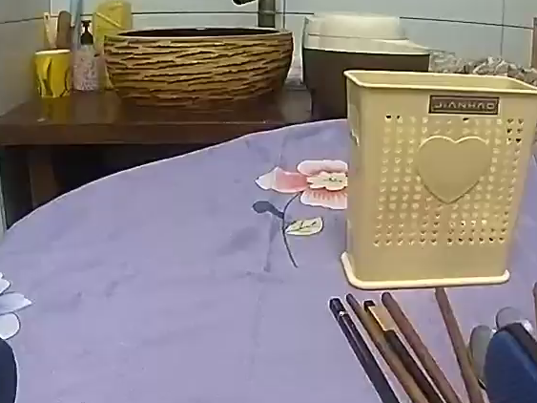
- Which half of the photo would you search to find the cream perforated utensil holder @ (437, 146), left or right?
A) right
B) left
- A
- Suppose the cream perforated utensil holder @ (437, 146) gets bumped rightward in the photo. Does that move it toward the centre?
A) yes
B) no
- B
